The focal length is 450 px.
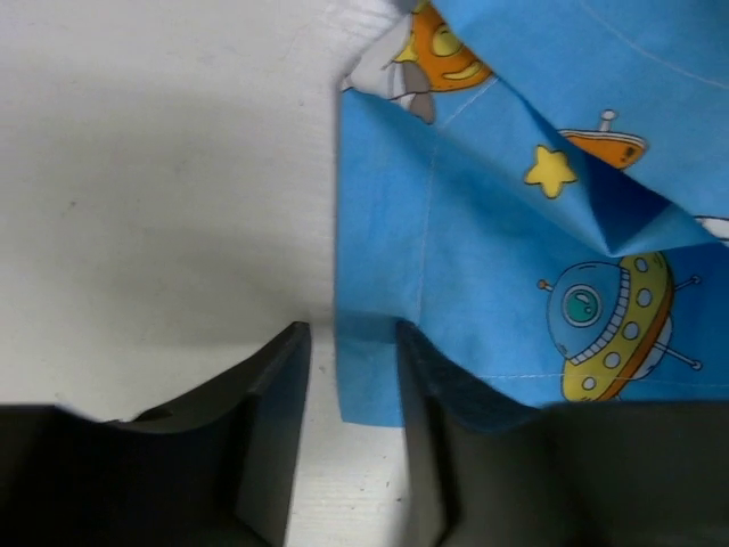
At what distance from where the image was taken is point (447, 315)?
14.4 centimetres

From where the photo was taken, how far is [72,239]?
0.13 m

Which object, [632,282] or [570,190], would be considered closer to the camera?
[570,190]

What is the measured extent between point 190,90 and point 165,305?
65 mm

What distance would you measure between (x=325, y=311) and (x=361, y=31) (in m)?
0.08

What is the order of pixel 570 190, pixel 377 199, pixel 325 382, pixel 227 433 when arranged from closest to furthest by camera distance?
1. pixel 227 433
2. pixel 570 190
3. pixel 377 199
4. pixel 325 382

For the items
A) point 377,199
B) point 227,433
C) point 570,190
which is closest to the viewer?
point 227,433

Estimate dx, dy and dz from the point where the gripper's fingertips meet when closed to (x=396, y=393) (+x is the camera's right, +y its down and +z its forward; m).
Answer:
(0.016, 0.024, 0.007)

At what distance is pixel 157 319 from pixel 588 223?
0.13 metres

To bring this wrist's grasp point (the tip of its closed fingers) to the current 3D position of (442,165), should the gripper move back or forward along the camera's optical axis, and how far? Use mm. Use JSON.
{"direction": "back", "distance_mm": 20}

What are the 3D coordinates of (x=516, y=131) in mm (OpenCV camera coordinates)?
(37, -36, 109)

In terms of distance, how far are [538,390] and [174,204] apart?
0.13m

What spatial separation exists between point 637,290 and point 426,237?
2.68 inches

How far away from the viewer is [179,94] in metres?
0.12

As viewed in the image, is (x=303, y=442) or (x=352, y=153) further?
(x=303, y=442)

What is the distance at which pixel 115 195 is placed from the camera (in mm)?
125

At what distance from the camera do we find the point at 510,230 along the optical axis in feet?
0.46

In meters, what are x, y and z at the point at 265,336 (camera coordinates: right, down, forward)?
(-0.034, 0.019, 0.148)

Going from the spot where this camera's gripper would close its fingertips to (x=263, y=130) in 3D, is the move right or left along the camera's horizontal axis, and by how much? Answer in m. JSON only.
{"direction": "left", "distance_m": 0.023}

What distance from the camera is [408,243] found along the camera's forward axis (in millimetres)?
138

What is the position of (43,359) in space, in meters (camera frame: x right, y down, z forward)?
(-0.105, 0.026, 0.143)

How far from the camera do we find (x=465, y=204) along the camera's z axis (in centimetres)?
13.5

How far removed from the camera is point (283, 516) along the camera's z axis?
9.7 centimetres

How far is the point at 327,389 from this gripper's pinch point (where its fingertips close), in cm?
2.6

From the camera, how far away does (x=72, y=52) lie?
111 millimetres

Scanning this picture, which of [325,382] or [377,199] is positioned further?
[325,382]
